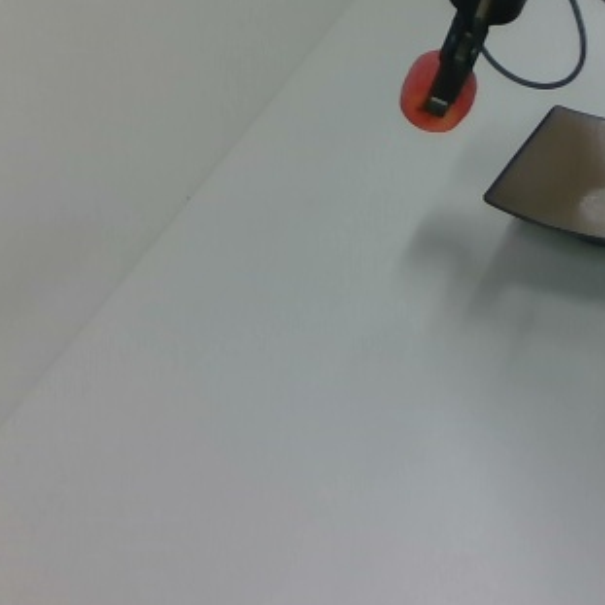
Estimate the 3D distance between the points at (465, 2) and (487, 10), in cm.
2.0
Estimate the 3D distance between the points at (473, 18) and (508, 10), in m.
0.03
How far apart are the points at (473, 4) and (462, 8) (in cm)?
1.3
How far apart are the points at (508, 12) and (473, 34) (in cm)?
3.7
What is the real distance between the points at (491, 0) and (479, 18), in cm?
2.2
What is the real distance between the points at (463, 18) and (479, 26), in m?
0.01
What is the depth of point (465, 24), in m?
1.06
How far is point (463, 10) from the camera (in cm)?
105.0
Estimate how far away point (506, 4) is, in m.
1.04
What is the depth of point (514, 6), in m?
1.04
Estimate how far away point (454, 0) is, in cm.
105.3
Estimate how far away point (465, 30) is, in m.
1.06
